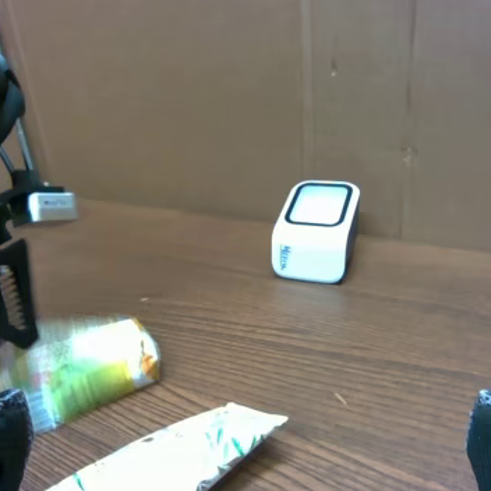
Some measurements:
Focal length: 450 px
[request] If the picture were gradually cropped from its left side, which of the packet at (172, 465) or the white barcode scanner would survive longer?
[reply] the white barcode scanner
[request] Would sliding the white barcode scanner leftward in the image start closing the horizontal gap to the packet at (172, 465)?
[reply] yes
